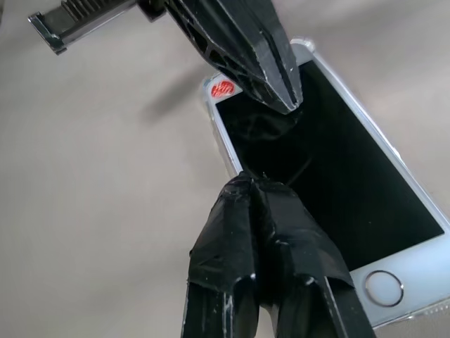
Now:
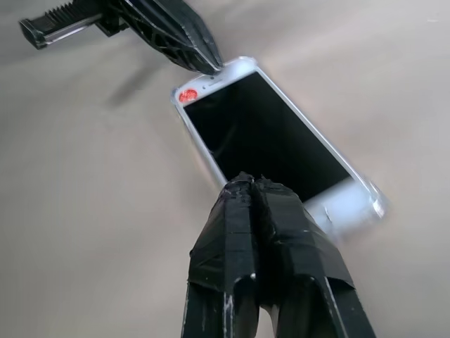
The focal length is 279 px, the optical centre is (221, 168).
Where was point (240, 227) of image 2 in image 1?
on the gripper
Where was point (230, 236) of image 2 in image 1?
on the gripper
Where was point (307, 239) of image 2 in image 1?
on the gripper
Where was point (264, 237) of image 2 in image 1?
on the gripper
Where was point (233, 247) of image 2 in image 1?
on the gripper
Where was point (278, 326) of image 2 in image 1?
on the gripper
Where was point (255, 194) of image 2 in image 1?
on the gripper
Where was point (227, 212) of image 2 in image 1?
on the gripper
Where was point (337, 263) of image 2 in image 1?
on the gripper
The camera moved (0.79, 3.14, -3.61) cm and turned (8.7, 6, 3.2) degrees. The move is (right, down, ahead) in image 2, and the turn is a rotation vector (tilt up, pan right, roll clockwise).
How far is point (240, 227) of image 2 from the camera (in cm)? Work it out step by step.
Same point in image 1: it moves with the camera, so can't triangulate
Depth ≈ 6.6 cm
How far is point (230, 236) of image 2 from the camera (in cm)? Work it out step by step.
Same point in image 1: it moves with the camera, so can't triangulate
Depth ≈ 6.3 cm
